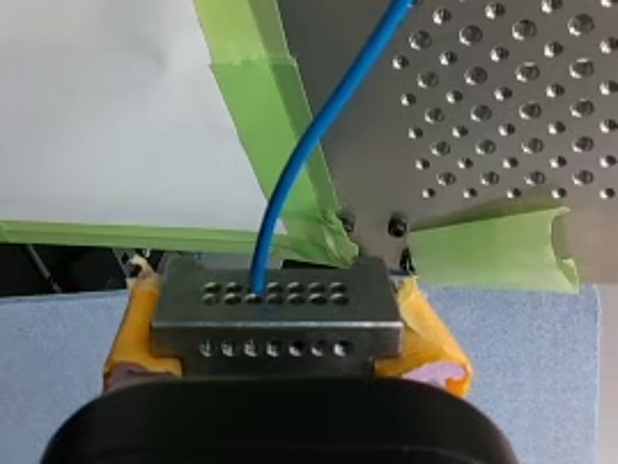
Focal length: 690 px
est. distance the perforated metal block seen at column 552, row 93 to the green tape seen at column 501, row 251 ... 9 cm
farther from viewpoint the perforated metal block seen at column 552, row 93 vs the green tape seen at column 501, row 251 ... the green tape
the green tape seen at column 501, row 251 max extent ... 8 cm
